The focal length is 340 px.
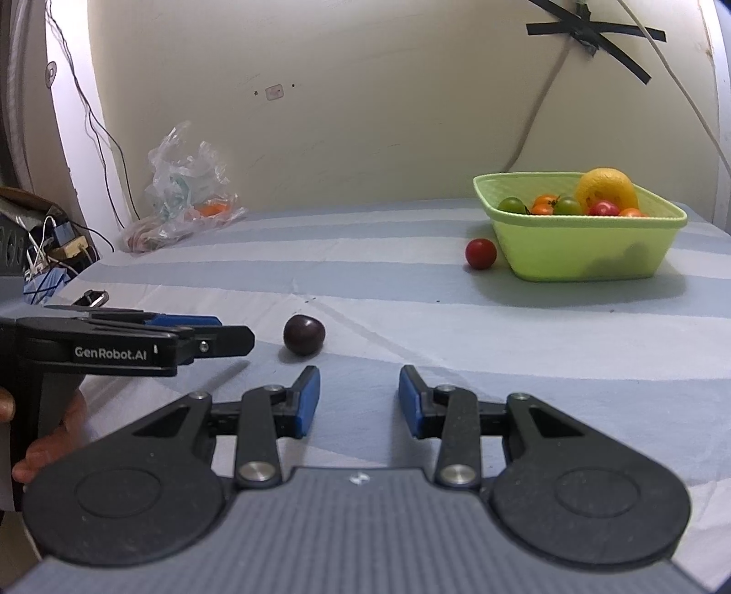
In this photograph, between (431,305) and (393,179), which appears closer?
(431,305)

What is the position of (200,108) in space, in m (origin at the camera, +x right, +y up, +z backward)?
(-0.318, 0.372, -0.565)

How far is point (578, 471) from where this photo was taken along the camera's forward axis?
1.90 inches

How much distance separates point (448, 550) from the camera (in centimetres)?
3.7

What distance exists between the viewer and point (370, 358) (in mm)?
195

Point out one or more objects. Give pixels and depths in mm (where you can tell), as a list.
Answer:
- clear plastic bag (183, 197)
- yellow citrus (606, 188): 226 mm
- dark purple fruit (304, 335): 202 mm
- green basket (590, 249): 190 mm
- red tomato (481, 254): 253 mm

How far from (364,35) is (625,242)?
0.460 metres

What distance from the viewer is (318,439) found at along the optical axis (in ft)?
0.492

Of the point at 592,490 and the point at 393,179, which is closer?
the point at 592,490

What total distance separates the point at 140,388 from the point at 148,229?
1.635 ft

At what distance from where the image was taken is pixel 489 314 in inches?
8.13

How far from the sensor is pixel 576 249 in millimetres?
194

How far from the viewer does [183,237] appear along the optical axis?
0.565 metres

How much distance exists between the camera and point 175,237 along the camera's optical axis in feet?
1.797

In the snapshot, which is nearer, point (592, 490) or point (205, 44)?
point (592, 490)

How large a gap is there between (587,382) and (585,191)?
0.194 m

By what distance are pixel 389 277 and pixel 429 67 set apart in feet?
1.150

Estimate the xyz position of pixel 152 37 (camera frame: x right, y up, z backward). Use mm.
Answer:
(-463, 575, -498)
